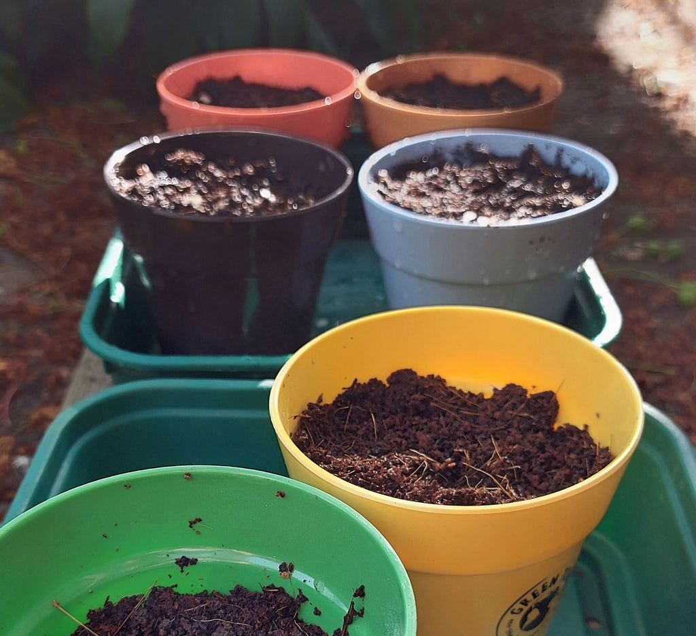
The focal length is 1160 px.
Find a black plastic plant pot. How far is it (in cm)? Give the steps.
Pixel: (231, 251)
Endpoints: (175, 352), (293, 138)
Size in pixels = √((293 − 175)² + (352 − 138)²) = 244 px
Physical size ≈ 9.7 cm
Distance = focal length × physical size / size in pixels = 1160 × 9.7 / 244 = 46.1 cm
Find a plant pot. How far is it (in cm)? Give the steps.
Pixel: (481, 250)
Endpoints: (370, 233), (600, 229)
Size in pixels = √((600 − 370)² + (233 − 229)²) = 230 px
Physical size ≈ 8.9 cm
Distance = focal length × physical size / size in pixels = 1160 × 8.9 / 230 = 44.9 cm
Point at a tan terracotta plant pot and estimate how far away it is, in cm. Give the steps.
Pixel: (459, 73)
Endpoints: (359, 98), (561, 89)
Size in pixels = √((561 − 359)² + (98 − 89)²) = 202 px
Physical size ≈ 10.2 cm
Distance = focal length × physical size / size in pixels = 1160 × 10.2 / 202 = 58.6 cm
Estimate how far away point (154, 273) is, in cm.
45.9
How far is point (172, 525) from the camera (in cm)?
35.6
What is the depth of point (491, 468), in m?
0.370
